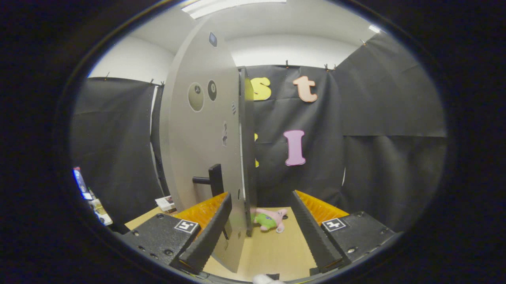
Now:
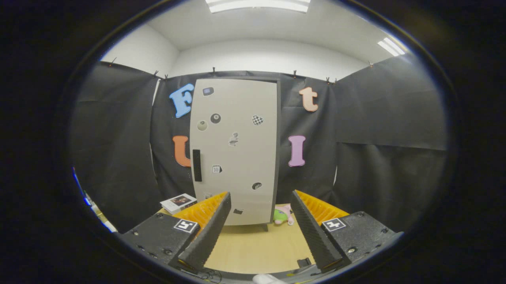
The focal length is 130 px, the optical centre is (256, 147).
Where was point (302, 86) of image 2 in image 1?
[296, 76]
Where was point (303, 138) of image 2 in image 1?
[301, 132]
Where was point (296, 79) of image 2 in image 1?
[289, 69]
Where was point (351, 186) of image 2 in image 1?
[361, 187]
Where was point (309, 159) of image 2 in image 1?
[311, 157]
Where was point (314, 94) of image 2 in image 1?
[312, 83]
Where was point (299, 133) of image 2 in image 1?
[296, 127]
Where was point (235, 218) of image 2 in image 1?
hidden
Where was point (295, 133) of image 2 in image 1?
[291, 128]
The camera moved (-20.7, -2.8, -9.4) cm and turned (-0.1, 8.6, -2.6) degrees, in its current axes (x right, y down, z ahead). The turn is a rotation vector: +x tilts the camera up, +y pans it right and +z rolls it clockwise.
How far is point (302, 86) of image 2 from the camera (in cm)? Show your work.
Match in image 1: (296, 76)
Lens distortion: too large to triangulate
Depth ≈ 109.8 cm
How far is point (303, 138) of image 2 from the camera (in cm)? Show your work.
Match in image 1: (301, 132)
Lens distortion: small
Corrected for the turn = (301, 132) rotated by (0.1, -8.6, 2.6) degrees = (281, 134)
Parallax in x = 281 − 303 = -22 px
Pixels from centre = 281 − 256 = 25 px
Depth = (focal length × move right − pixels from centre × move ahead) ÷ parallax = (130 × (-20.7) − 25 × (-9.4)) ÷ (-22) = (-2691 − (-235)) ÷ (-22) = -2456 ÷ (-22) = 111.6 cm
